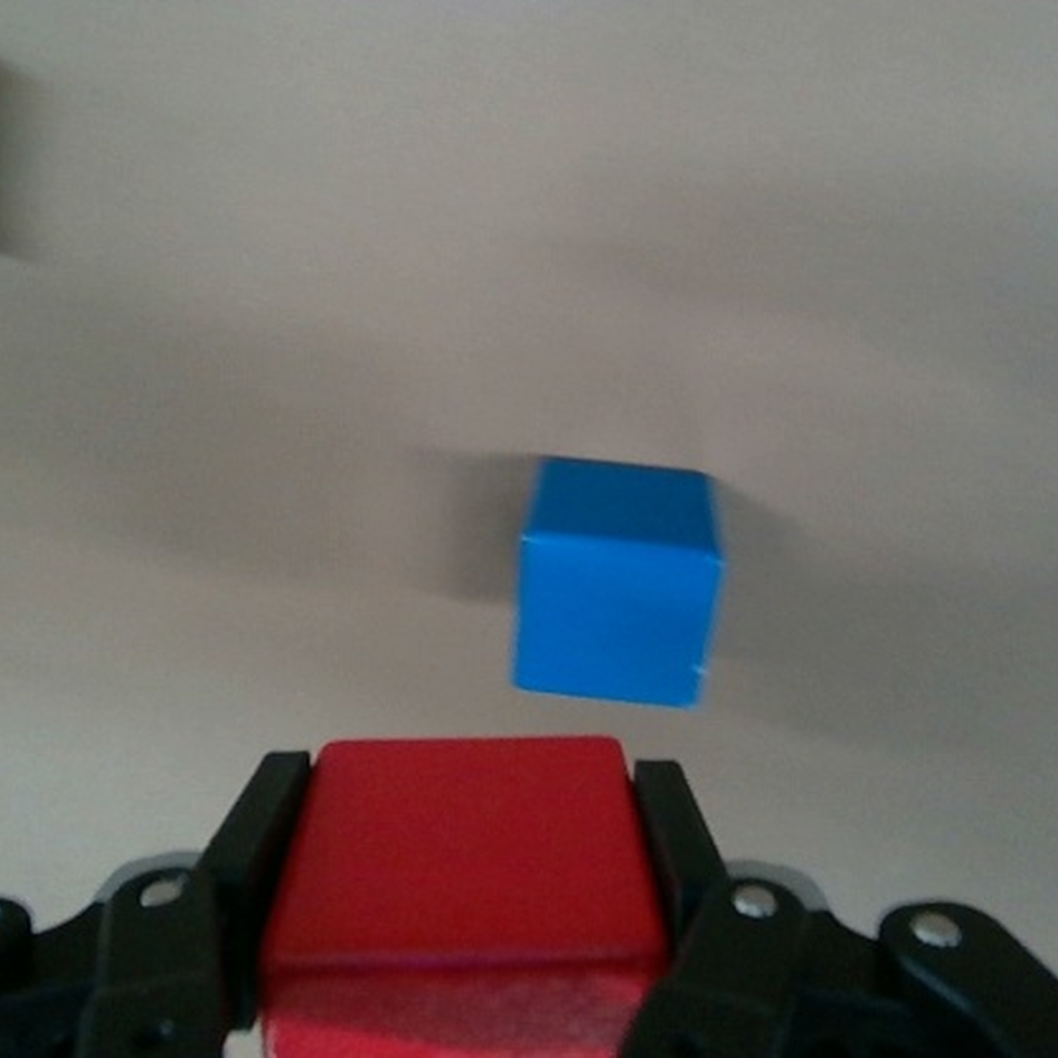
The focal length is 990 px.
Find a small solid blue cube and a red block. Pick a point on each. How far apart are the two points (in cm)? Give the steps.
Small solid blue cube: at (622, 561), depth ≈ 24.2 cm
Red block: at (470, 904), depth ≈ 12.4 cm
Offset across the image ≈ 4.1 cm
Depth offset = 24.2 - 12.4 = 11.8 cm
Total distance = √(offset across the image² + depth offset²) = √(4.1² + 11.8²) = 12.5 cm
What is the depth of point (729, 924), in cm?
11.0
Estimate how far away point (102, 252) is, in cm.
27.1
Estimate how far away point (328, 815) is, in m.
0.138
